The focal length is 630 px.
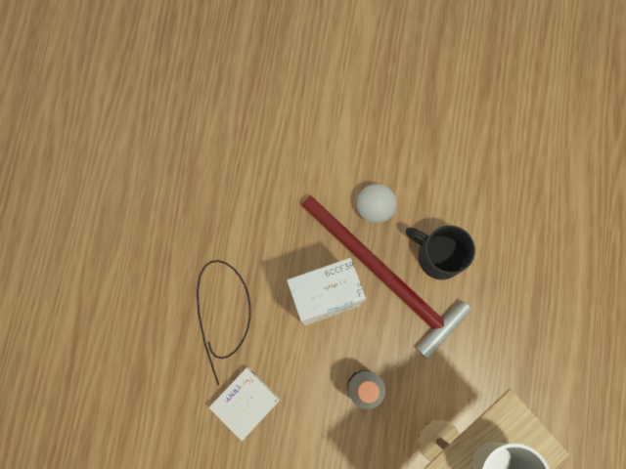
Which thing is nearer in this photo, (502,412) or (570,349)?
(502,412)

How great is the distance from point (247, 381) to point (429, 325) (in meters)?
0.313

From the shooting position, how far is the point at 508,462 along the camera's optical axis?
73.7cm

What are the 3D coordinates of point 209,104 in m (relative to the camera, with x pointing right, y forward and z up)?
(-0.188, 1.139, 0.237)

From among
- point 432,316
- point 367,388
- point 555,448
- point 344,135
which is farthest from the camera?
point 344,135

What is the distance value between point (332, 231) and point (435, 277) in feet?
0.631

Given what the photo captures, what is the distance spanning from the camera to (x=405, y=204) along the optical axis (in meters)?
1.096

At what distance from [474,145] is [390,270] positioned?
0.275m

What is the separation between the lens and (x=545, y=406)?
1.028 m

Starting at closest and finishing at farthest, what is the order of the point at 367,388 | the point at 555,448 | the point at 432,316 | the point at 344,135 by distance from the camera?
the point at 555,448, the point at 367,388, the point at 432,316, the point at 344,135

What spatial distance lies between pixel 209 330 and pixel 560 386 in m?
0.592

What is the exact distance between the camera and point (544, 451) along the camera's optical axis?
0.742 meters

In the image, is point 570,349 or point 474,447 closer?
point 474,447

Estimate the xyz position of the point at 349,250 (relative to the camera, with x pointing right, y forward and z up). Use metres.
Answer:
(0.063, 1.069, -0.028)

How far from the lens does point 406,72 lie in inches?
44.93

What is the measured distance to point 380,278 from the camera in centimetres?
105.5

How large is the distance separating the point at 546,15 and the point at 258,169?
60.2 centimetres

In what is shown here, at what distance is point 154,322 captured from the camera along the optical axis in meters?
1.069

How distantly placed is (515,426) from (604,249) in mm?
463

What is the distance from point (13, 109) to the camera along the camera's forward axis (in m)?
1.146

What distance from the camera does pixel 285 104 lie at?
1.136m

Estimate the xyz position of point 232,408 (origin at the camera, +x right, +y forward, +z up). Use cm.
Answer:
(-13.0, 101.1, -28.2)

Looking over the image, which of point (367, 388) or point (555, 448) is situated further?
point (367, 388)
